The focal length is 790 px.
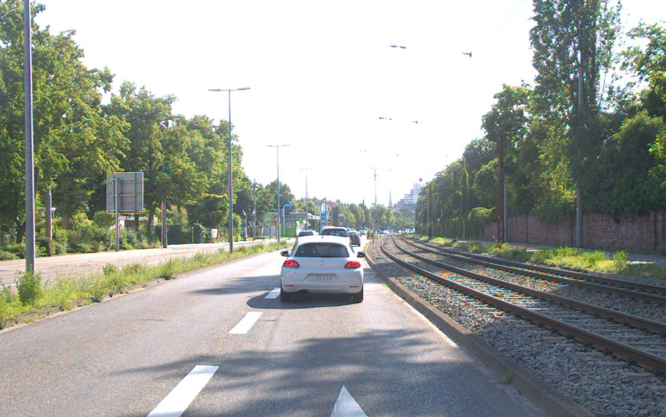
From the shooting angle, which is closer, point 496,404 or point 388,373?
point 496,404

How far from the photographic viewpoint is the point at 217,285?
2024cm

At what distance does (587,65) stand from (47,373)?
4622 cm

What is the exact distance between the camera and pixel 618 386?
22.5 feet

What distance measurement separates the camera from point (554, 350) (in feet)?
28.0

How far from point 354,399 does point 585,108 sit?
1664 inches

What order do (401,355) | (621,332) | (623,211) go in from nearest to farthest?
1. (401,355)
2. (621,332)
3. (623,211)

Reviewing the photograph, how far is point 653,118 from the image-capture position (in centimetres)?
3752

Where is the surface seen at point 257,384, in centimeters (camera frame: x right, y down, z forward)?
(-73, 161, 759)

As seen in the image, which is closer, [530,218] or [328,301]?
[328,301]

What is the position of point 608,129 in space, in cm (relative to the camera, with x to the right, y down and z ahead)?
(1536, -418, 4396)

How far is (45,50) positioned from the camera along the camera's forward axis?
1602 inches

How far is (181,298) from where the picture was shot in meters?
16.8

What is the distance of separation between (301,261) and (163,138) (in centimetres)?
6437

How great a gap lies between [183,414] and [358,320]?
266 inches

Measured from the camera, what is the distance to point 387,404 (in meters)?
6.65

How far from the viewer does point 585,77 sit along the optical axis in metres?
49.1

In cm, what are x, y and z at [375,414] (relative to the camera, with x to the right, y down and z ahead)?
(33, 156, 624)

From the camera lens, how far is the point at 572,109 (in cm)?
4644

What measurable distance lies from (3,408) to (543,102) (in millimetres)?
46201

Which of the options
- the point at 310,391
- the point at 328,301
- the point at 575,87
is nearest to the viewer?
the point at 310,391

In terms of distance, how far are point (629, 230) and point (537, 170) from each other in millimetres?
19453

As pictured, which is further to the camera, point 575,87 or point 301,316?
point 575,87
